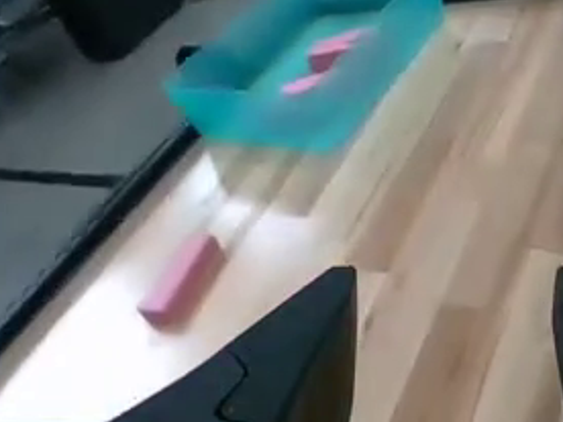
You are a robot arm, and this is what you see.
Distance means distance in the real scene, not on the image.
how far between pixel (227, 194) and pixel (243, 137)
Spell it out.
Seven centimetres
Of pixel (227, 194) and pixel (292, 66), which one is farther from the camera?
Pixel (292, 66)
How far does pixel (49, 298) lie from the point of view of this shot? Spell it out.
Fifty-seven centimetres
